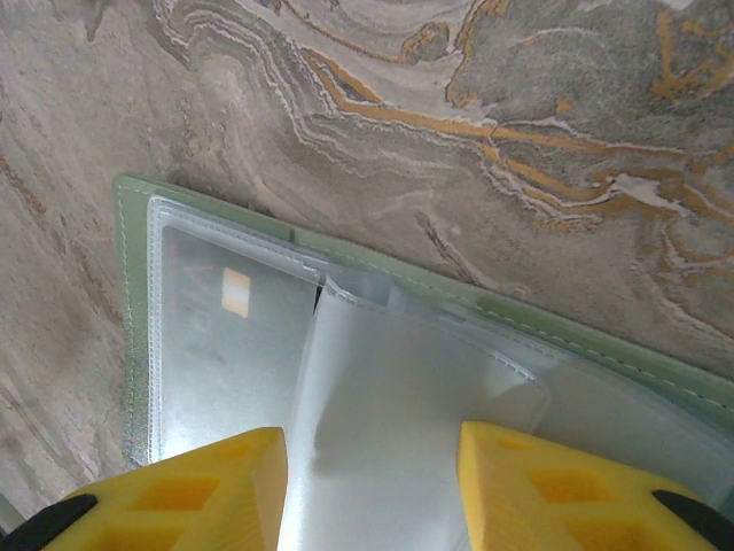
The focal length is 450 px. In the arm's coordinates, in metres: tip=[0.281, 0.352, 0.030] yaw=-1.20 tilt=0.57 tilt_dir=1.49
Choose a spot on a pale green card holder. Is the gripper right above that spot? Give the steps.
Pale green card holder: pixel (546, 361)
Spot straight below the gripper: (397, 421)
Gap right in the image: about 0.030 m
Gap up in the image: about 0.020 m
Image right, in the arm's axes = (cos(yaw), sin(yaw)) = (cos(-1.20), sin(-1.20)) = (0.362, -0.932)
Image up, in the arm's axes = (-sin(yaw), cos(yaw)) = (0.932, 0.362)
Move = gap right * image right + gap up * image up = 0.030 * (0.362, -0.932) + 0.020 * (0.932, 0.362) = (0.029, -0.021) m
New position = tip + move = (0.281, 0.352) + (0.029, -0.021) = (0.310, 0.331) m
Distance to move = sqrt(0.029^2 + (-0.021)^2) = 0.036 m
Lined up (within 0.02 m)? 0.036 >= 0.02, so no
